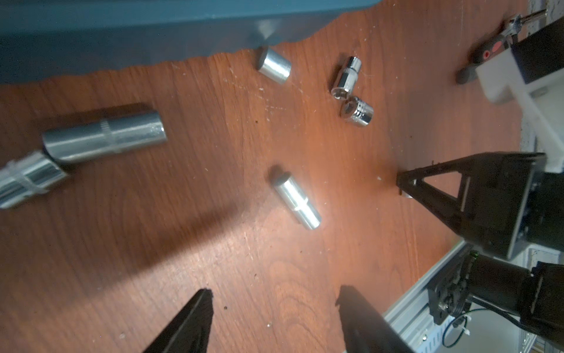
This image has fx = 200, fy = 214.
Between the point at [331, 202] and the point at [293, 117], the lens is nearest to the point at [293, 117].
Seen from the camera, the point at [499, 191] lies at a depth of 138 millimeters.
Looking through the camera, the point at [285, 98] is about 154 millimeters away.
The Euclidean distance from the point at [499, 191] to the point at [285, 98] measures 165 millimeters.
The distance from the camera to the point at [230, 245] comes out to 147 millimeters.
